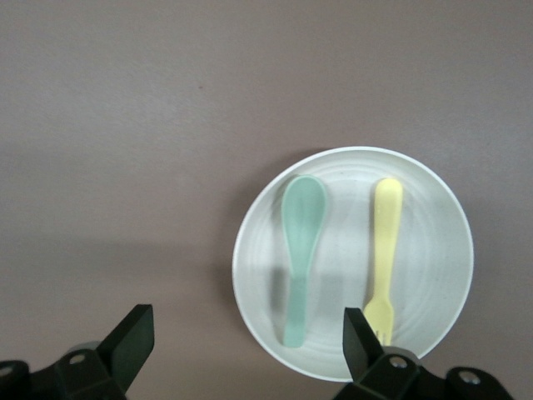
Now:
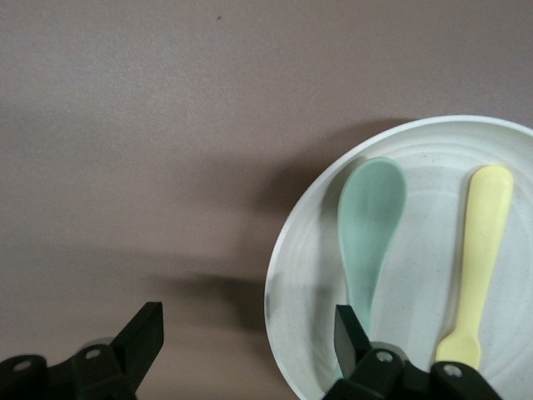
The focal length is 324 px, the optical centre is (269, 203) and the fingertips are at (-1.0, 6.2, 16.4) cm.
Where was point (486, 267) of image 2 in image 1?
[389, 251]
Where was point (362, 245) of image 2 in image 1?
[301, 237]
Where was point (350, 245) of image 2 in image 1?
[292, 237]
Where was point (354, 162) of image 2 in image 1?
[291, 178]
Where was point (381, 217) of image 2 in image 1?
[311, 217]
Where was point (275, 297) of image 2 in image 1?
[240, 275]
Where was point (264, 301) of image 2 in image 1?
[232, 278]
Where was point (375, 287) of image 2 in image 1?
[312, 267]
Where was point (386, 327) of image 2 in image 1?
[325, 296]
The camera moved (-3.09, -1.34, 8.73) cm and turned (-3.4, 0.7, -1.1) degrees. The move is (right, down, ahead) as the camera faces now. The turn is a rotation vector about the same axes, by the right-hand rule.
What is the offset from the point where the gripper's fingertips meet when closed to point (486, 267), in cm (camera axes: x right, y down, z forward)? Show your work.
Same point in image 1: (389, 251)
Lens distortion: small
With the camera's turn undone = (389, 251) rotated by (3.4, -0.7, 1.1) degrees = (383, 234)
Disparity in x = 383 - 486 = -103 px
Pixels from centre = 383 - 269 = 114 px
Depth = (focal length · move right - pixels from centre · move ahead) / disparity = (324 · (-3.09) - 114 · 8.73) / (-103) = (-1001.16 - 995.22) / (-103) = -1996.38 / (-103) = 19.4 cm
Right of the camera ≈ 13.2 cm
Down from the camera ≈ 3.9 cm
Offset = (right, down, depth) - fingertips = (13.2, 3.9, 19.4) - (-1.0, 6.2, 16.4) = (14.2, -2.3, 3.0) cm
If I closed now, would that point be between the fingertips? no
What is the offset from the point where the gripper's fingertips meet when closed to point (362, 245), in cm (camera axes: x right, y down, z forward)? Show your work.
Same point in image 1: (301, 237)
Lens distortion: small
With the camera's turn undone = (301, 237) rotated by (3.4, -0.7, 1.1) degrees = (296, 218)
Disparity in x = 296 - 362 = -66 px
Pixels from centre = 296 - 269 = 27 px
Depth = (focal length · move right - pixels from centre · move ahead) / disparity = (324 · (-3.09) - 27 · 8.73) / (-66) = (-1001.16 - 235.71) / (-66) = -1236.87 / (-66) = 18.7 cm
Right of the camera = (x - centre x) · depth / focal length = (362 - 269) · 18.7 / 324 = 5.4 cm
Down from the camera = (y - centre y) · depth / focal length = (245 - 203) · 18.7 / 324 = 2.4 cm
Offset = (right, down, depth) - fingertips = (5.4, 2.4, 18.7) - (-1.0, 6.2, 16.4) = (6.4, -3.8, 2.3) cm
If I closed now, would that point be between the fingertips? no
